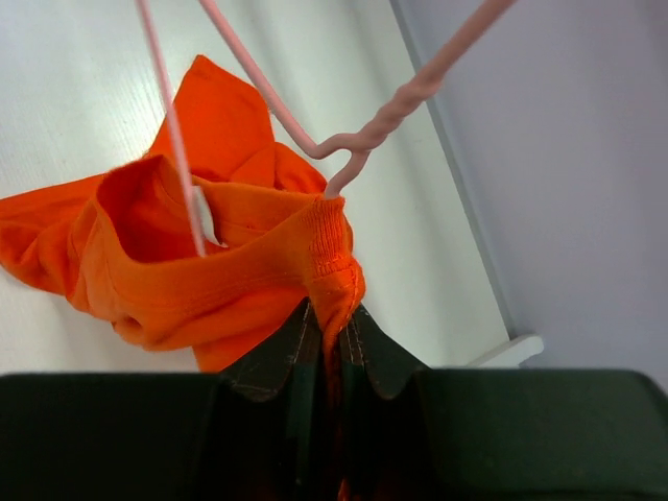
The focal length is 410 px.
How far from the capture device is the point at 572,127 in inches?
19.96

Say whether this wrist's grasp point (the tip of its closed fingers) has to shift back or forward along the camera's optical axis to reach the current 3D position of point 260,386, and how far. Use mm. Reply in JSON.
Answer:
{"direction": "back", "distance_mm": 79}

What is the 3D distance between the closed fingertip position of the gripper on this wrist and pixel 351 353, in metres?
0.057

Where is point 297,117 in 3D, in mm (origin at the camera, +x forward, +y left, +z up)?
(517, 41, 166)

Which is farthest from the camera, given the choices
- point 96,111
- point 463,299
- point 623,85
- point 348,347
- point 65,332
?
point 463,299

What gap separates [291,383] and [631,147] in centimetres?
54.4

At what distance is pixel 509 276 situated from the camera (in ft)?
2.151

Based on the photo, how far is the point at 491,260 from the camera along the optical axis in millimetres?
665

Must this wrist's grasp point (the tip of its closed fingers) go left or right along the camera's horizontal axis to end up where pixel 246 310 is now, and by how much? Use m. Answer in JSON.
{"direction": "left", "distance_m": 0.032}

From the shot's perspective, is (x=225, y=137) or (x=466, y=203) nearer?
(x=225, y=137)

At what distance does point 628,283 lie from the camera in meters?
0.513

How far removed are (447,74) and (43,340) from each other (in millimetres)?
617

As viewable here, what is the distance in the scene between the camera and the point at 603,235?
0.518 metres

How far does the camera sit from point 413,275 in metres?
0.573

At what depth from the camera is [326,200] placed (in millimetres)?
113

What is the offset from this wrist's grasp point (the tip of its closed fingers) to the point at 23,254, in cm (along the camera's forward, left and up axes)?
(19.9, 26.3, 1.6)

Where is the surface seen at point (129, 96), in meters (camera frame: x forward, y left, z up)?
(0.424, 0.209, 0.159)

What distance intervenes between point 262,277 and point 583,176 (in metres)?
0.516

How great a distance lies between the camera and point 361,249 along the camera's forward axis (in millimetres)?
536

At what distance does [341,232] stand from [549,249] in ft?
1.854

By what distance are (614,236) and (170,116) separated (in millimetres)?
544

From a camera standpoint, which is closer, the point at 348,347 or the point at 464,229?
the point at 348,347

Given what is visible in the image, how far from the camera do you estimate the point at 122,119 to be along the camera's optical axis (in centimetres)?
41.8

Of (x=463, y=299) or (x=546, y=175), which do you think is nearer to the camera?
(x=546, y=175)

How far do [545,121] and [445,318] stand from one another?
296 millimetres

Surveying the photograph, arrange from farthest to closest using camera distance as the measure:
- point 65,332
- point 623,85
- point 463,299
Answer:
point 463,299, point 623,85, point 65,332

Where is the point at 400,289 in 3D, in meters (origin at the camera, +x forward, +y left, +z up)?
(0.558, -0.095, -0.055)
